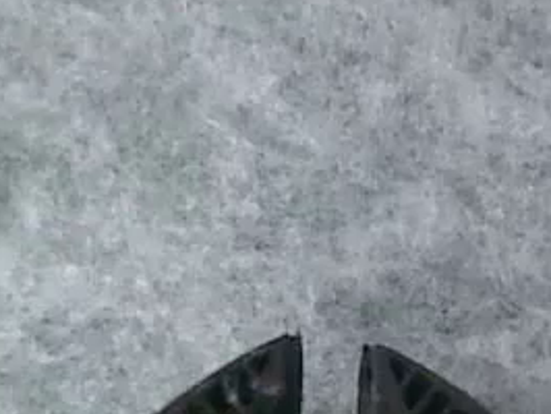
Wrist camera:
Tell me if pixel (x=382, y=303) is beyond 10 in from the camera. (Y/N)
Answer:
N
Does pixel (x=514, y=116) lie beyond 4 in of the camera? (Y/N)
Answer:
Y
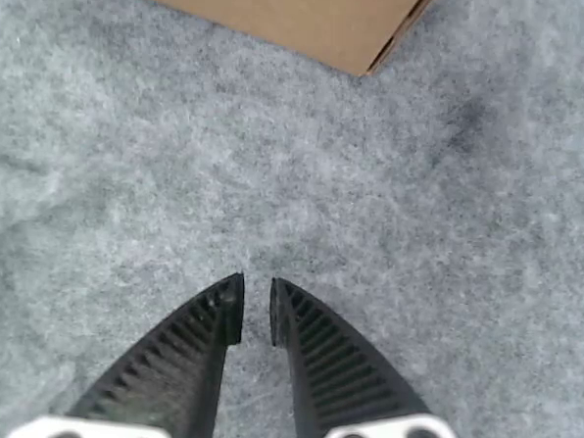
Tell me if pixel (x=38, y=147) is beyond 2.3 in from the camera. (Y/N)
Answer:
Y
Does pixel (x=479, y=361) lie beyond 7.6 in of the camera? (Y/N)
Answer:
N
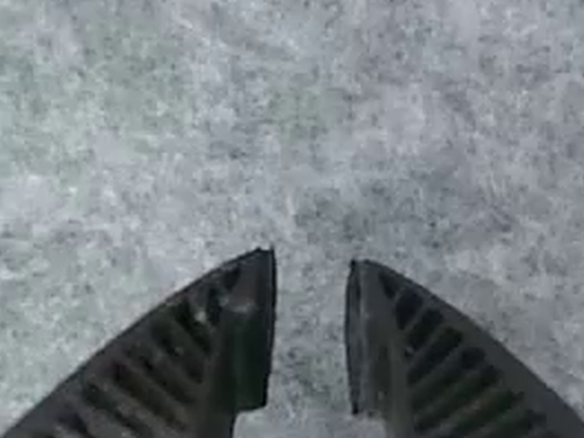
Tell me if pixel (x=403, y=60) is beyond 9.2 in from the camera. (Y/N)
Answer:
N
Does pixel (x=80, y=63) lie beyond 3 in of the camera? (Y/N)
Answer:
Y
